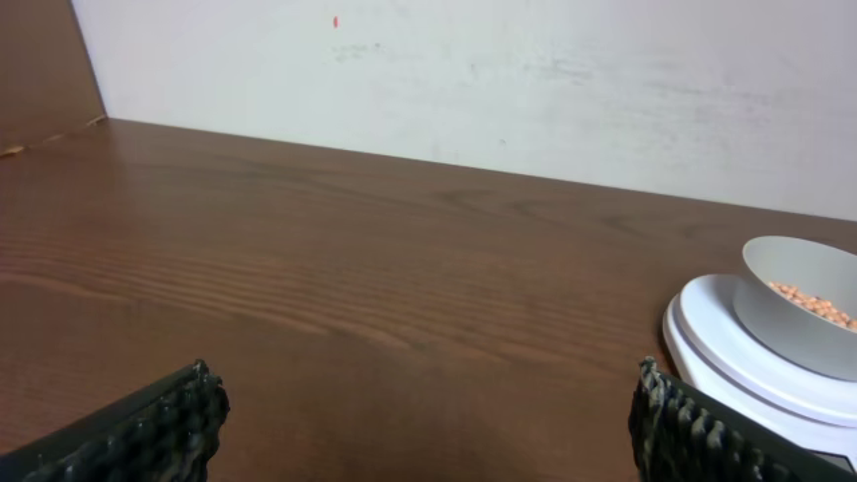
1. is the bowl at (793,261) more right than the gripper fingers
yes
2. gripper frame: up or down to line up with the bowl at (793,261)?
down
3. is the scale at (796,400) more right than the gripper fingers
yes
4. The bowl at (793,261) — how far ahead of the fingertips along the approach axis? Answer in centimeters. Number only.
23.4
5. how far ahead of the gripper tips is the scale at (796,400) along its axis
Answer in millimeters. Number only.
132
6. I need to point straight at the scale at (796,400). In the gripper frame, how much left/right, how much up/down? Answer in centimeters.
23.3 to the right, 14.0 down
